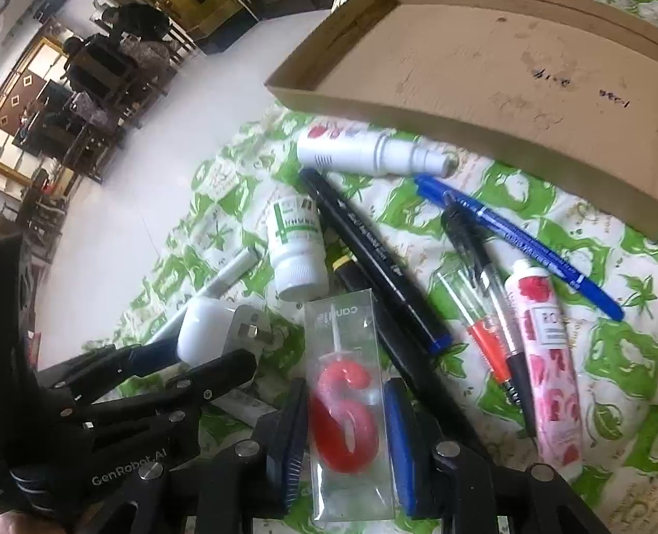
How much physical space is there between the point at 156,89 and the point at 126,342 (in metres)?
3.09

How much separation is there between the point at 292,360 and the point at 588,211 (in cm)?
18.9

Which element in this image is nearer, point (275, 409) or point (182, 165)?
point (275, 409)

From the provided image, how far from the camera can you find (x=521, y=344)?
118mm

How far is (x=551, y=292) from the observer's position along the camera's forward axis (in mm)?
118

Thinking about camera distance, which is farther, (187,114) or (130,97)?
(130,97)

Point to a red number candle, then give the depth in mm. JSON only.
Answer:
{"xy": [343, 414], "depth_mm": 107}

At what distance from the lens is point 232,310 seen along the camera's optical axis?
16.9cm

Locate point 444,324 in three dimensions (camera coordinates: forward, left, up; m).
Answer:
(0.152, -0.057, -0.028)

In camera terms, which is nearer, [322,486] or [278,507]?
[278,507]

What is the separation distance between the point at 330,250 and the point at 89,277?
2.35m

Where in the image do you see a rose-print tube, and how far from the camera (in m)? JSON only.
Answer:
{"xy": [550, 366], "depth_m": 0.102}

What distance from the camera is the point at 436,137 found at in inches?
7.03

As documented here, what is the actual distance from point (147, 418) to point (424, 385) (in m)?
0.12

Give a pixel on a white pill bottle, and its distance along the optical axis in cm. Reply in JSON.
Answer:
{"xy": [296, 246], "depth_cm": 17.6}

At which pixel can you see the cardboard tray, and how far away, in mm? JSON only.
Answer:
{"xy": [498, 73], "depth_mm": 178}

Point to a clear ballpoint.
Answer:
(491, 308)

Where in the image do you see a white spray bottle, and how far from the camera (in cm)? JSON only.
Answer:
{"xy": [372, 151], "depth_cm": 18.4}

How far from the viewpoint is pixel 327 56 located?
0.26 meters

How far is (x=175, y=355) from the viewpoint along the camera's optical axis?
0.19 meters

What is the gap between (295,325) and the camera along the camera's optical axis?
18.9 cm

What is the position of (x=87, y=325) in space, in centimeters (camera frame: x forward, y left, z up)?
(162.0, 155.5, -31.3)

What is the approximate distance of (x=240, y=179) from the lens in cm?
25.0
